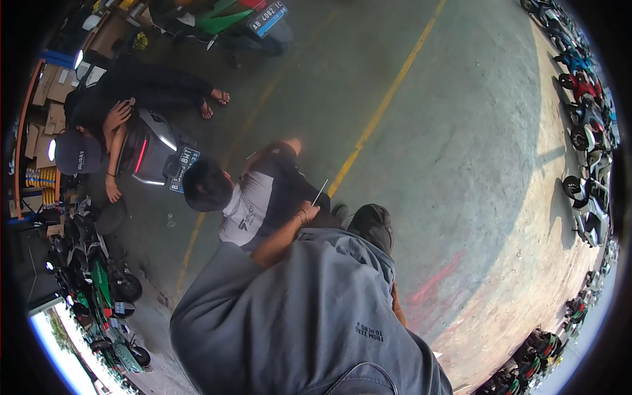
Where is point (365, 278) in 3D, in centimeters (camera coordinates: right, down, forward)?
(9.7, 16.4, 37.5)

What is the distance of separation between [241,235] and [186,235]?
1194mm

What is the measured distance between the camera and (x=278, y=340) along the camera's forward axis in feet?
0.531

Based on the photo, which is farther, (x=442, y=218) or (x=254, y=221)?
(x=442, y=218)

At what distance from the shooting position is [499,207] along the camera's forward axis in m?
1.402

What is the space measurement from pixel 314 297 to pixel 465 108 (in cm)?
193.2

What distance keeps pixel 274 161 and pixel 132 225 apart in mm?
2227

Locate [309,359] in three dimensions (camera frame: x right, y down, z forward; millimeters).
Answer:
(-7, 153, 145)

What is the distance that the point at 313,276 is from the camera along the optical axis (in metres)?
0.271

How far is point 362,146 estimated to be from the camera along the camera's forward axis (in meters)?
1.398

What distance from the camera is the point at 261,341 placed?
0.156m

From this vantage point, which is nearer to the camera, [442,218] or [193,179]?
[193,179]

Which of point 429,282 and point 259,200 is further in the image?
point 429,282

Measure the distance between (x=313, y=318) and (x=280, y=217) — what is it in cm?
66.2

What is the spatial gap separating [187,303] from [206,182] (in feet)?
1.964

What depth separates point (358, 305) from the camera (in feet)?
0.861

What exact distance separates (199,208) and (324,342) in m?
0.703

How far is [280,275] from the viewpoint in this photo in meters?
0.269

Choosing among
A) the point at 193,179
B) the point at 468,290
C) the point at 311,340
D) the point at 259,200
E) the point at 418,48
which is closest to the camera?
the point at 311,340

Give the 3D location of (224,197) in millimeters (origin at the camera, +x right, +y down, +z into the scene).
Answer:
(-371, 8, 761)

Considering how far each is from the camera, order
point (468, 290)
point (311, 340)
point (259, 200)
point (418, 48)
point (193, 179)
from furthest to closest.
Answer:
point (468, 290) > point (418, 48) > point (259, 200) > point (193, 179) > point (311, 340)

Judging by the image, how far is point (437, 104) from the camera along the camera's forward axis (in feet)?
4.340

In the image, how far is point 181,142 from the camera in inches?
41.96
